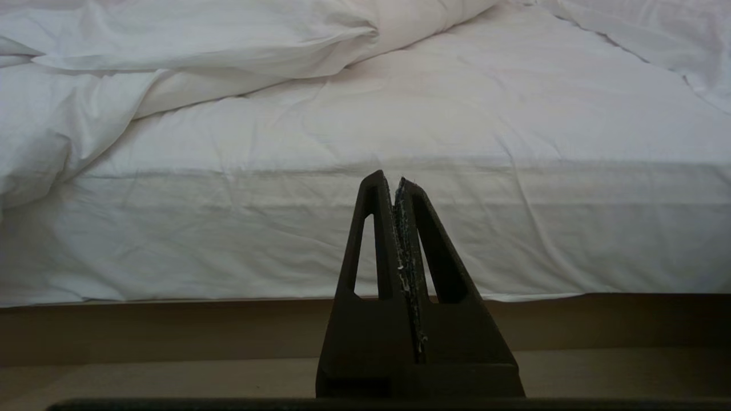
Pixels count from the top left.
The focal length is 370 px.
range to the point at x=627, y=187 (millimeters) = 452
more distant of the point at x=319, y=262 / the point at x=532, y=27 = point at x=532, y=27
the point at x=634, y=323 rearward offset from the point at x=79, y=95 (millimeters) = 291
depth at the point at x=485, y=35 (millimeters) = 843
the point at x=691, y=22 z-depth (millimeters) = 595
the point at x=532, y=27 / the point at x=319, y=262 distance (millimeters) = 790
